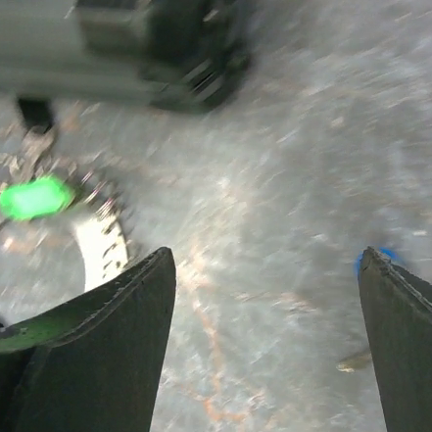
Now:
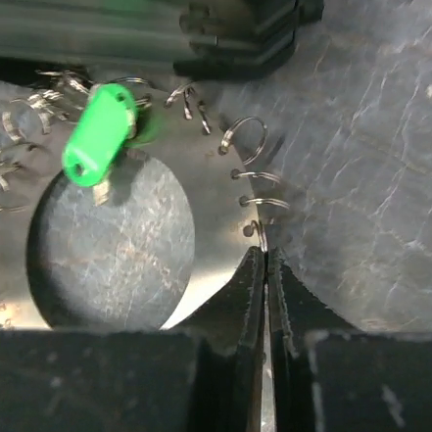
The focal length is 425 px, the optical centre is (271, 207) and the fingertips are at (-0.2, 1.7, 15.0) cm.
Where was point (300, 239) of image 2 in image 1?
[235, 231]
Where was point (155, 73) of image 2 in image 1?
[139, 107]
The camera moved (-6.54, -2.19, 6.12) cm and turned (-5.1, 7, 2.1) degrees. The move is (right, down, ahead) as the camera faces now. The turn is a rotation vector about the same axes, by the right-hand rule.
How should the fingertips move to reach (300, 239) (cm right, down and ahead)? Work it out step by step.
Same point in image 1: (235, 231)
Lens distortion: small
Without the rotation = (235, 231) rotated by (5.1, -7, -2.1) degrees = (182, 195)
Shift in x = 182 − 300 = -118 px
Pixels from centre = 182 − 271 = -89 px
Depth = (focal length × move right − pixels from centre × move ahead) ÷ shift = (425 × (-6.54) − (-89) × 6.12) ÷ (-118) = (-2779.5 − (-544.68)) ÷ (-118) = -2234.82 ÷ (-118) = 18.9 cm
Right of the camera = (x − centre x) × depth ÷ focal length = (300 − 271) × 18.9 ÷ 425 = 1.3 cm
Down from the camera = (y − centre y) × depth ÷ focal length = (239 − 207) × 18.9 ÷ 425 = 1.4 cm
Offset = (right, down, depth) − fingertips = (1.3, 1.4, 18.9) − (-0.2, 1.7, 15.0) = (1.5, -0.3, 3.9) cm
Between the fingers? no
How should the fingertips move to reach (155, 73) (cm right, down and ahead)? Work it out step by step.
Same point in image 1: (139, 107)
Lens distortion: small
Without the rotation = (139, 107) rotated by (5.1, -7, -2.1) degrees = (71, 66)
Shift in x = 71 − 155 = -84 px
Pixels from centre = 71 − 271 = -200 px
Depth = (focal length × move right − pixels from centre × move ahead) ÷ shift = (425 × (-6.54) − (-200) × 6.12) ÷ (-84) = (-2779.5 − (-1224)) ÷ (-84) = -1555.5 ÷ (-84) = 18.5 cm
Right of the camera = (x − centre x) × depth ÷ focal length = (155 − 271) × 18.5 ÷ 425 = -5.0 cm
Down from the camera = (y − centre y) × depth ÷ focal length = (73 − 207) × 18.5 ÷ 425 = -5.8 cm
Offset = (right, down, depth) − fingertips = (-5.0, -5.8, 18.5) − (-0.2, 1.7, 15.0) = (-4.8, -7.5, 3.5) cm
Between the fingers? no
